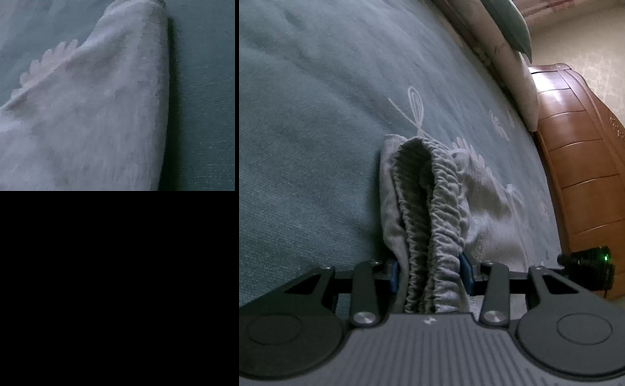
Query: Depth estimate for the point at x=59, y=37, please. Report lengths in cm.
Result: 29.2 cm
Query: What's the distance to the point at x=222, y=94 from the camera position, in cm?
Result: 12.7 cm
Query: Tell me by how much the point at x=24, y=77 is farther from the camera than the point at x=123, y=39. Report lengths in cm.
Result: 14.0 cm
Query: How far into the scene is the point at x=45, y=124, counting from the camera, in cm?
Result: 18.8 cm
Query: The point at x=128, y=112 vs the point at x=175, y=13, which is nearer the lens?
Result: the point at x=128, y=112
